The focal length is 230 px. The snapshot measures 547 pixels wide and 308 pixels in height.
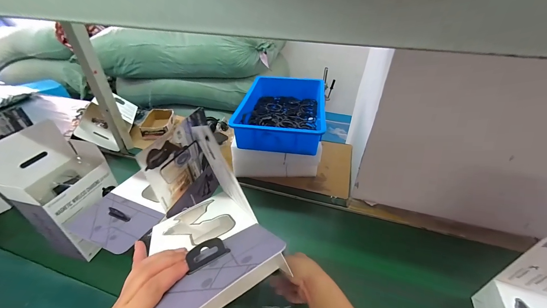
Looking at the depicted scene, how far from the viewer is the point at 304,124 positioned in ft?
2.637

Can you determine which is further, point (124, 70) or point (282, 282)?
point (124, 70)

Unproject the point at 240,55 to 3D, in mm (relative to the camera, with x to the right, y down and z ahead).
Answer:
(-216, -652, 1536)

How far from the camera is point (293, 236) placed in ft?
2.692

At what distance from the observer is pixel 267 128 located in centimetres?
65.5

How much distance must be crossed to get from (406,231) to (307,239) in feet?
1.017

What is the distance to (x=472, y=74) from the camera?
0.698 m

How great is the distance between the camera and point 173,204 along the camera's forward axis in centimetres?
48.9

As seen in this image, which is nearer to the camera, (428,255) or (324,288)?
(324,288)

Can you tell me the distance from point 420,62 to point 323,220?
2.141 ft

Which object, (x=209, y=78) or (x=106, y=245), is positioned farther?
(x=209, y=78)

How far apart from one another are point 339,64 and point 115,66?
2.047 m

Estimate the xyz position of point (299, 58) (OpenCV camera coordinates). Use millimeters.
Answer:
(269, -987, 2407)

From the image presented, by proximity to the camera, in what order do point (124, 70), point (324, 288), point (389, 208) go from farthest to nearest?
point (124, 70) > point (389, 208) > point (324, 288)

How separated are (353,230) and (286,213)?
0.759 ft

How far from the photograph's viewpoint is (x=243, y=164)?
0.766 metres

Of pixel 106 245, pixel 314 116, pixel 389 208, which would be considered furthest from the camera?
pixel 314 116

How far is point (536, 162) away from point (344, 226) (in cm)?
52.1

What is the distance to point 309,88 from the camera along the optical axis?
966 mm

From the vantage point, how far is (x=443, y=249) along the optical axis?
1.853 ft

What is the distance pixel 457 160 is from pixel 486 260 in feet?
1.267

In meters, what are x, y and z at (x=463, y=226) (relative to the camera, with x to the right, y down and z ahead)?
(0.511, 0.194, 0.621)

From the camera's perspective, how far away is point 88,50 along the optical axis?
27.40 inches
